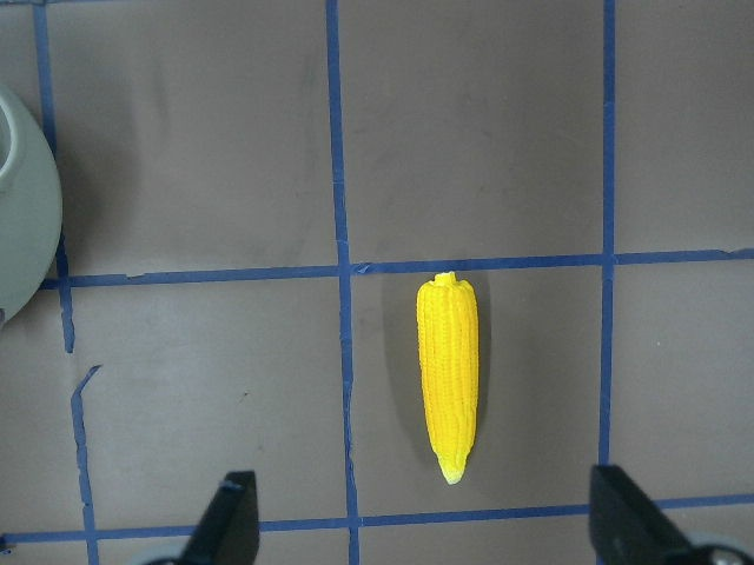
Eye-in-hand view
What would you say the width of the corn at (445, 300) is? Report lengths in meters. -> Approx. 0.047 m.
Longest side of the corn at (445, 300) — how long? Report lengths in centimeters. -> Approx. 18.7 cm.
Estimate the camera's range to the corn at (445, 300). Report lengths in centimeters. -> Approx. 44.7 cm.
